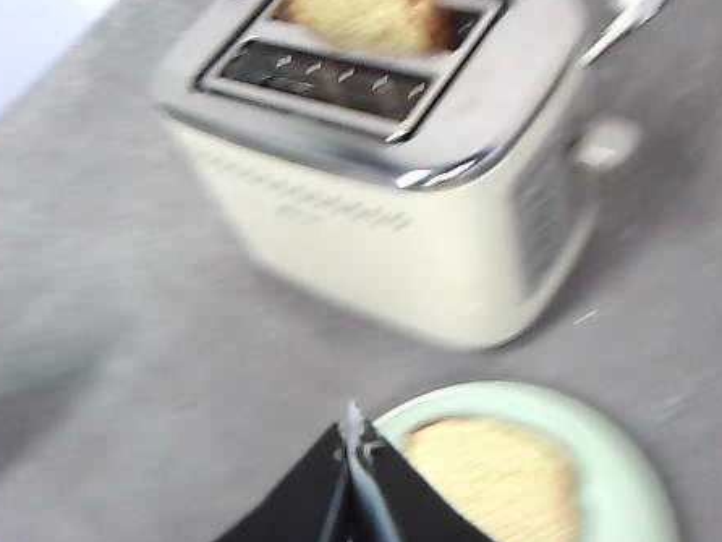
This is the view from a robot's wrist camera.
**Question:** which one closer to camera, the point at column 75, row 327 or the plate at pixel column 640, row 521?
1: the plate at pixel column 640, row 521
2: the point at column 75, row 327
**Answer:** 1

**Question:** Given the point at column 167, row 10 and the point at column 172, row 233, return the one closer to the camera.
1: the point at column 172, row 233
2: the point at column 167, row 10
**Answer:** 1

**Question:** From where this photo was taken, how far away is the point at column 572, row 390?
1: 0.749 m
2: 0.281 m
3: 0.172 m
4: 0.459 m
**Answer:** 4

